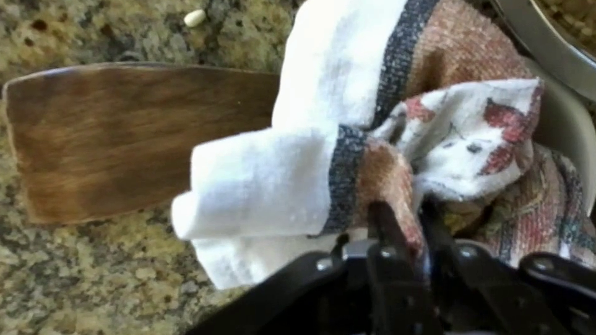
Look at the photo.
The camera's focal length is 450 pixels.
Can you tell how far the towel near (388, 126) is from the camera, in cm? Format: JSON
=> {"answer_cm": 15.2}
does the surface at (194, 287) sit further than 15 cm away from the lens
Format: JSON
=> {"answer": true}
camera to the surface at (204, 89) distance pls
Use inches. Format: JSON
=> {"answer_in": 8.4}
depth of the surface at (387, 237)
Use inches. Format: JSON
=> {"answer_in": 5.3}
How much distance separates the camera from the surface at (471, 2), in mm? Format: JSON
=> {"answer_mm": 225}
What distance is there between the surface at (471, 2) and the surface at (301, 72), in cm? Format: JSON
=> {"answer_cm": 11.7}
